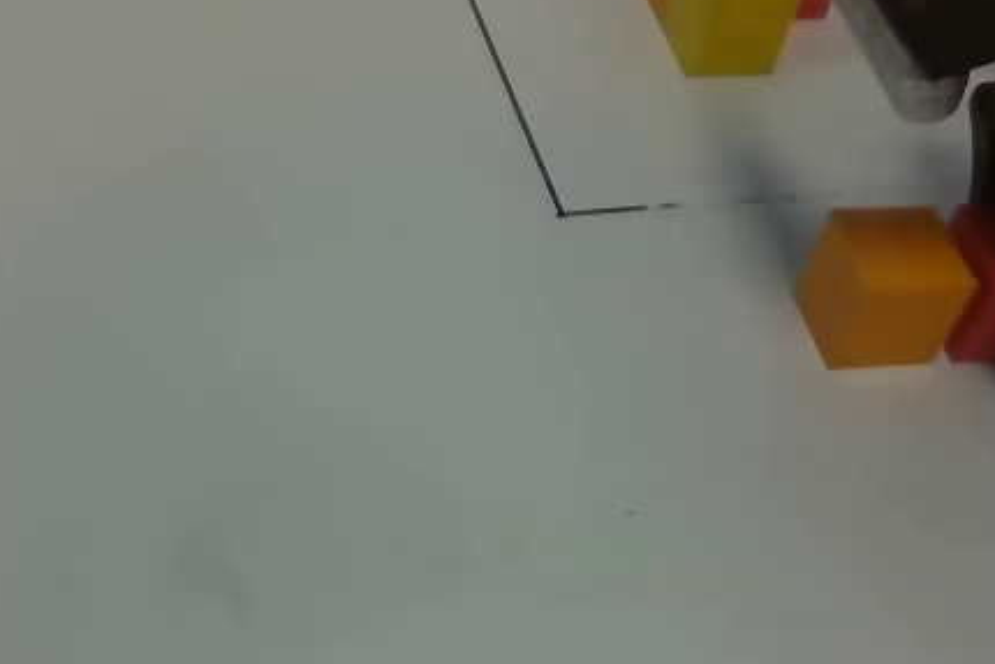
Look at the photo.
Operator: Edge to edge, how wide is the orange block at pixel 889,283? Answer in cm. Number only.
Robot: 5.8
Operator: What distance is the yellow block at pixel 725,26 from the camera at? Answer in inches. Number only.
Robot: 22.5
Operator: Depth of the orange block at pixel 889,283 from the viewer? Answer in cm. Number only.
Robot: 46.6
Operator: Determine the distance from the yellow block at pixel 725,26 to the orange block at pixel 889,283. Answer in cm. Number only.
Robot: 16.4
